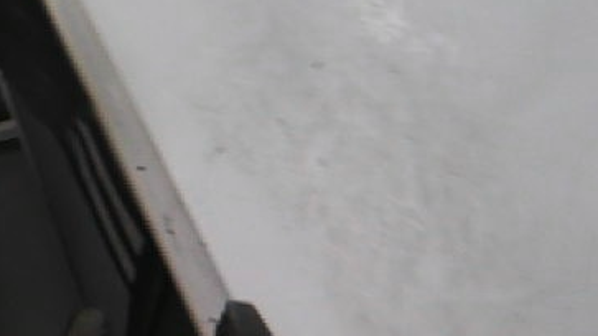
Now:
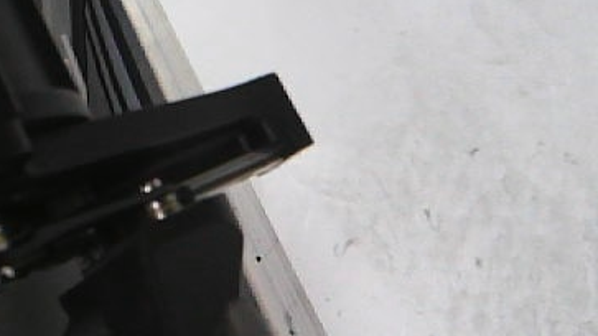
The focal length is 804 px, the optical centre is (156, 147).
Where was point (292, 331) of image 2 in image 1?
[169, 230]
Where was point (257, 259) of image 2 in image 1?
[140, 168]
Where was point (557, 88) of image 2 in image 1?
[385, 7]
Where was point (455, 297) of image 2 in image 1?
[303, 194]
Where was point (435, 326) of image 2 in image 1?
[288, 220]
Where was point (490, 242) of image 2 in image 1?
[331, 145]
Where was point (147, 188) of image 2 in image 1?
moved
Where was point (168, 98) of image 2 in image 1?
[53, 24]
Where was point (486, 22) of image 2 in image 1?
out of view
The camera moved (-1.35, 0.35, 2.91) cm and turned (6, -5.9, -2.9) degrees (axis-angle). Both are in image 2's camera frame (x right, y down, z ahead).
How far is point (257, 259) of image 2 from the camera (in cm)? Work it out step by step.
Same point in image 1: (140, 168)
Lens distortion: small
With the camera's turn undone = (140, 168) rotated by (-6, 5.9, 2.9) degrees = (220, 254)
Disparity in x = 220 − 257 = -37 px
Pixels from centre = 220 − 156 = 64 px
Depth = (focal length × move right − pixels from centre × move ahead) ÷ disparity = (804 × (-1.35) − 64 × 2.91) ÷ (-37) = (-1085.4 − 186.24) ÷ (-37) = -1271.64 ÷ (-37) = 34.4 cm
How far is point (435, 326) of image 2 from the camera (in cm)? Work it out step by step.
Same point in image 1: (288, 220)
Lens distortion: small
With the camera's turn undone = (288, 220) rotated by (-6, 5.9, 2.9) degrees = (371, 318)
Disparity in x = 371 − 435 = -64 px
Pixels from centre = 371 − 156 = 215 px
Depth = (focal length × move right − pixels from centre × move ahead) ÷ disparity = (804 × (-1.35) − 215 × 2.91) ÷ (-64) = (-1085.4 − 625.65) ÷ (-64) = -1711.05 ÷ (-64) = 26.7 cm
